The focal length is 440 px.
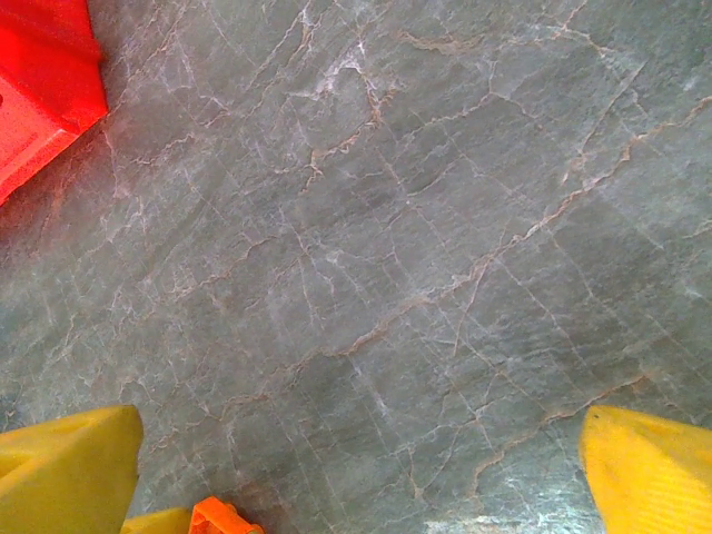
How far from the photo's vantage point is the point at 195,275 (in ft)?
0.654

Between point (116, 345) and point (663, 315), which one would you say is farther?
point (116, 345)

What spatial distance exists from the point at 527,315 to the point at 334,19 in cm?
12.8

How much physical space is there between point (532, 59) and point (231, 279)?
14.0 centimetres

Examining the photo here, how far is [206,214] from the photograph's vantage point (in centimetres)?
19.6

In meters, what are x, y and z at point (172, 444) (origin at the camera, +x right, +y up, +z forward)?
(-0.089, -0.086, 0.206)

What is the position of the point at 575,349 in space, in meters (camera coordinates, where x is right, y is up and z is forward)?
(0.060, -0.024, 0.121)

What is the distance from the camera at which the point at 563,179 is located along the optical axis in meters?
0.123

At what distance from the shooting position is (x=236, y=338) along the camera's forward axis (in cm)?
18.6

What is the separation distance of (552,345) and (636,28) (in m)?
0.089

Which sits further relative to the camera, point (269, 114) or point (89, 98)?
point (89, 98)

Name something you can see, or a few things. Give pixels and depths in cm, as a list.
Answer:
- orange brick (219, 517): 17.7 cm

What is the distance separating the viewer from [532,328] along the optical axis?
127 mm

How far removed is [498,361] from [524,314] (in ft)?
0.054

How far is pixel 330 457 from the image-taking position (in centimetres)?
16.1

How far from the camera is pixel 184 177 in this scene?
204 millimetres

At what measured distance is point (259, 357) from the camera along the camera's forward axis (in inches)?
7.05
